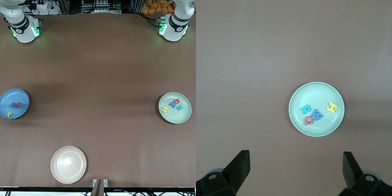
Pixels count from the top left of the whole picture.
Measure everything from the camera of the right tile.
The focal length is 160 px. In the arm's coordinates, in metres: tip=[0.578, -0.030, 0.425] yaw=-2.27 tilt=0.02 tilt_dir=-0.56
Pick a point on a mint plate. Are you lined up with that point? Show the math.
Mint plate: at (315, 113)
Where the gripper would land: (304, 108)
Gap right in the image ≈ 0.042 m
Gap up in the image ≈ -0.021 m
Image right, in the arm's axes = (cos(yaw), sin(yaw)) = (cos(-2.27), sin(-2.27)) = (-0.644, -0.765)
Image up, in the arm's axes = (-sin(yaw), cos(yaw)) = (0.765, -0.644)
Move = gap right × image right + gap up × image up = 0.042 × (-0.644, -0.765) + (-0.021) × (0.765, -0.644) = (-0.043, -0.019) m
Target = tip + move = (0.578, -0.030) + (-0.043, -0.019) = (0.535, -0.049) m
Length of the move = √((-0.043)² + (-0.019)²) = 0.047 m
Lined up (within 0.02 m)? 0.047 ≥ 0.02, so no
